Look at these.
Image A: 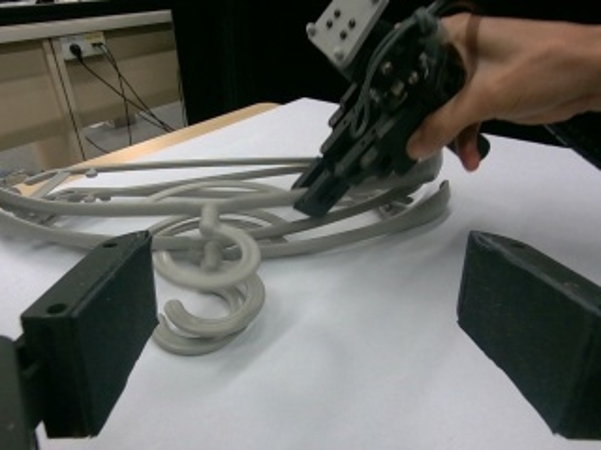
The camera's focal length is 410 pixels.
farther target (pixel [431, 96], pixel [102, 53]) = pixel [102, 53]
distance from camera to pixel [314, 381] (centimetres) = 22.5
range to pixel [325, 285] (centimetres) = 29.3
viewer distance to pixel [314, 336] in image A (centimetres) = 25.3
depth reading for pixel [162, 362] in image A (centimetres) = 23.2
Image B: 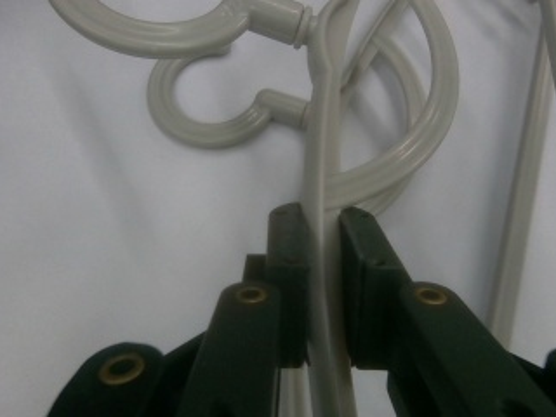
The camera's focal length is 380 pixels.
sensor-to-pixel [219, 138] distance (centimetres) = 17.4
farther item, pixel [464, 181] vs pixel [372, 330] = pixel [464, 181]
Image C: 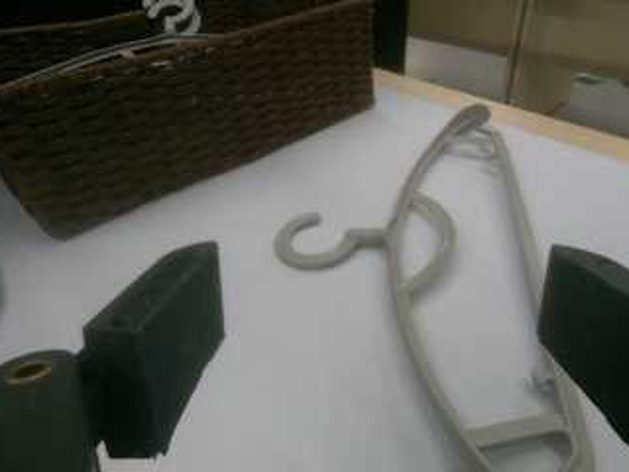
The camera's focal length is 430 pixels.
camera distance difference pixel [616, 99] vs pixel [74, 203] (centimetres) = 157.8
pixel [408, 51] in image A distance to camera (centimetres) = 23.7
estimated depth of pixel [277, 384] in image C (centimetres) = 23.6
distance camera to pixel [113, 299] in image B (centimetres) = 15.3
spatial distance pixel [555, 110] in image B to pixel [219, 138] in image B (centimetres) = 17.7
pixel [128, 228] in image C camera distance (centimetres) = 36.7
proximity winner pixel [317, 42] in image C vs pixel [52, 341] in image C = pixel [52, 341] in image C
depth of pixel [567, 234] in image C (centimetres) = 30.2
